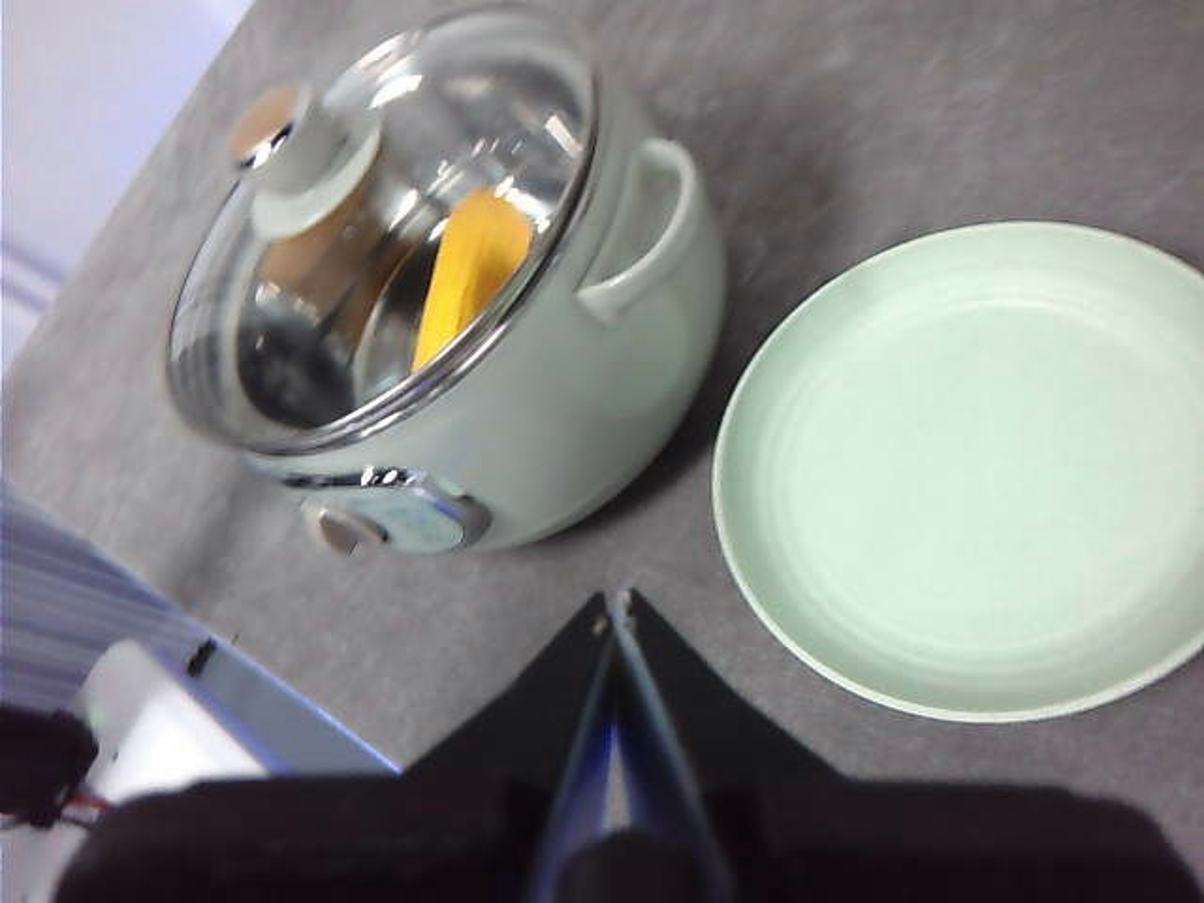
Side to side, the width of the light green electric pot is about 0.22 metres.
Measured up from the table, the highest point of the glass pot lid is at 0.19 metres.
